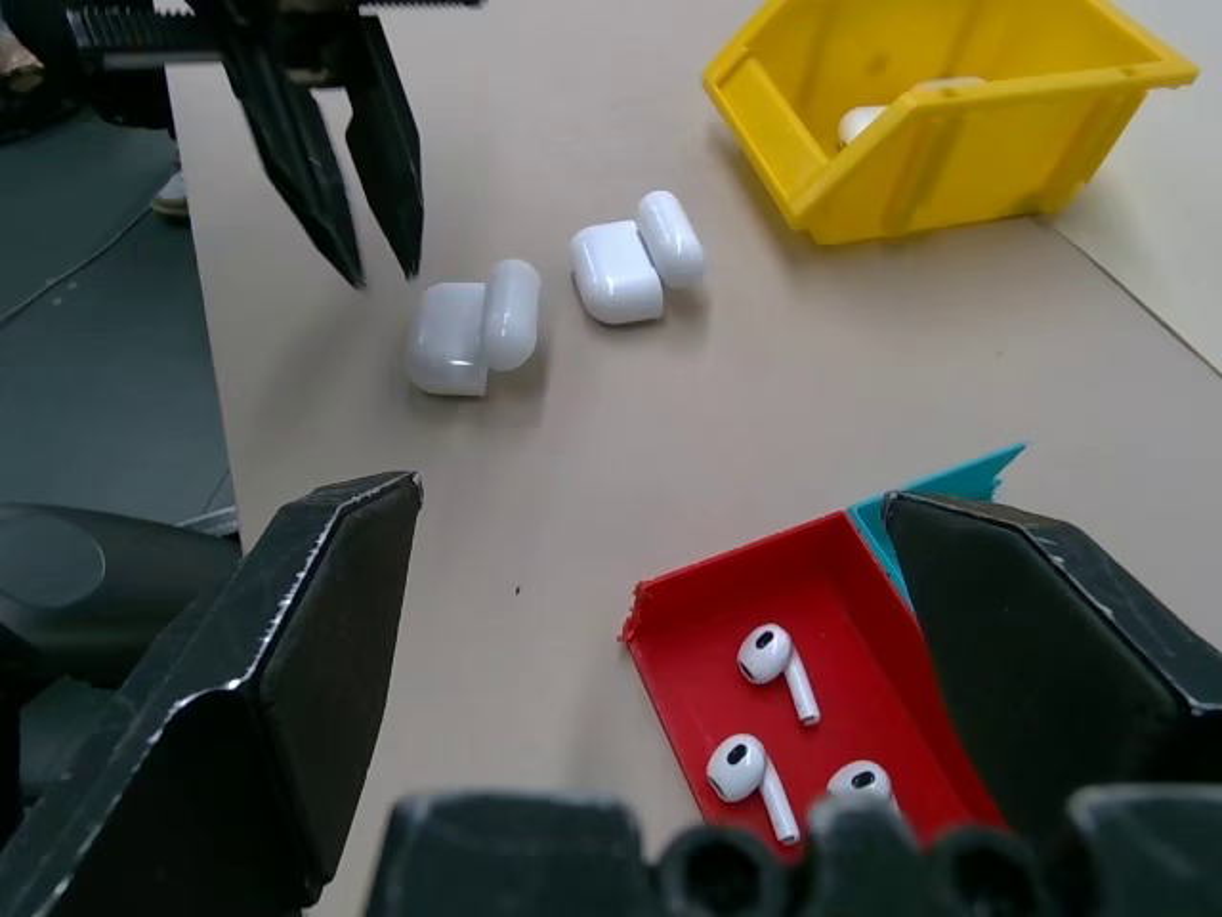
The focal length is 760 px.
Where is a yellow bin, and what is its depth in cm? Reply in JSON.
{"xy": [953, 115], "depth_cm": 29.7}
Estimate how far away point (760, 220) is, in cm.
35.9
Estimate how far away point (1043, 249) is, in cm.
35.5
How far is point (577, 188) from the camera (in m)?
0.363
